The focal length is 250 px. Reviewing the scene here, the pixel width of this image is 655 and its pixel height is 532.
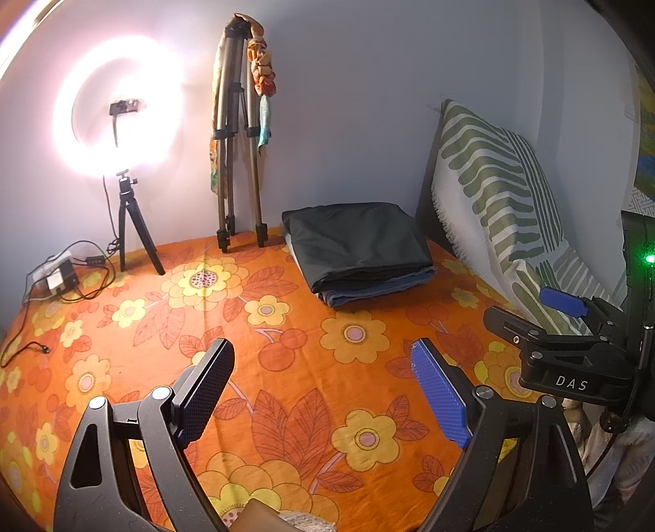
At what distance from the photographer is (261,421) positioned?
8.88 inches

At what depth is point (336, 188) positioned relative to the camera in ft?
1.934

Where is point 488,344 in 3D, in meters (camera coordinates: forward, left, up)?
(0.335, -0.268, -0.120)

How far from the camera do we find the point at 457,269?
1.742 ft

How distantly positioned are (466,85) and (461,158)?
288 mm

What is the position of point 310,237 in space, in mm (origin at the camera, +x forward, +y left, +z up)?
(460, 26, 61)

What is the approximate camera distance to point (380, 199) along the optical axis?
66.6cm

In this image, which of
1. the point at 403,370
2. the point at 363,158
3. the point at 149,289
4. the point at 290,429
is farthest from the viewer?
the point at 363,158

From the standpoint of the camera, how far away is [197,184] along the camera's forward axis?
0.437m

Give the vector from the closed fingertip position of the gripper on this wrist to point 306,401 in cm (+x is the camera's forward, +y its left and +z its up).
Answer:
(12.2, 2.0, -11.0)

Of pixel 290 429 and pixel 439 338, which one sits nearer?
pixel 290 429

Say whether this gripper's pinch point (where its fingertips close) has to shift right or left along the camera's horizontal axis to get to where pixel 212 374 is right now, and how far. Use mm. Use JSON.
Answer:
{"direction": "left", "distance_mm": 42}

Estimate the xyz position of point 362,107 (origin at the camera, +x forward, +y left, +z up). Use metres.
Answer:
(0.486, -0.087, 0.379)

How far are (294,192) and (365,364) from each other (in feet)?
1.325

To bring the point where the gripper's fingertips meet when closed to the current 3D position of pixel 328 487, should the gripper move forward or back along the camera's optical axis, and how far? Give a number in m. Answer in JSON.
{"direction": "forward", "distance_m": 0.043}

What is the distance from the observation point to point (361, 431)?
0.227 m

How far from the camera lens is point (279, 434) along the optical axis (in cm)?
21.6

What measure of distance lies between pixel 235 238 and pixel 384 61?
1.798 ft

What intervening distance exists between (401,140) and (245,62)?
43.3cm

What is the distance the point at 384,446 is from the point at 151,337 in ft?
1.113

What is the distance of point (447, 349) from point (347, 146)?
0.474 metres

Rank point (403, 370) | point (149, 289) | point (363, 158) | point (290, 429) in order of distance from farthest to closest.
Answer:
point (363, 158) → point (149, 289) → point (403, 370) → point (290, 429)

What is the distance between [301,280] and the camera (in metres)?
0.434

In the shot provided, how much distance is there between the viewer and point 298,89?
1.349 ft

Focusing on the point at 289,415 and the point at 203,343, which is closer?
the point at 289,415

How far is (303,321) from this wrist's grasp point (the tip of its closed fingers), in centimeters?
23.0

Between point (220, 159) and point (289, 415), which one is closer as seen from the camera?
point (289, 415)
